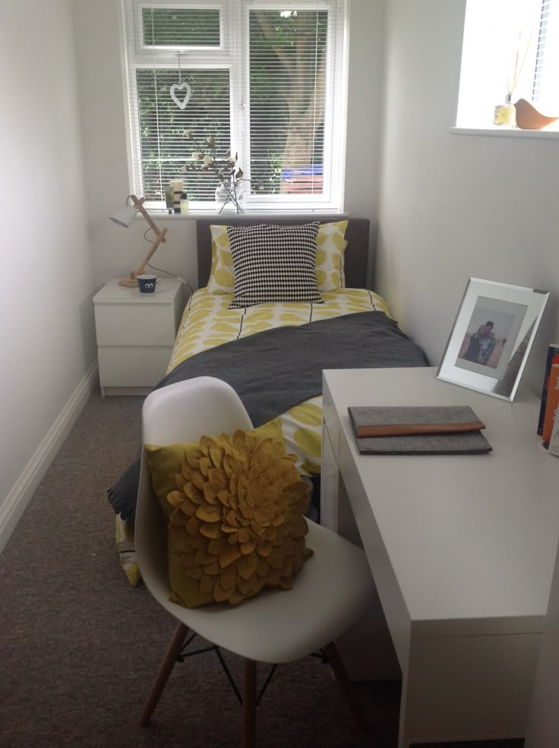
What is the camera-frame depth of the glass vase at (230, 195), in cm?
405.1
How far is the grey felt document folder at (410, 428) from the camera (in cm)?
155.3
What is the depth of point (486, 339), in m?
1.882
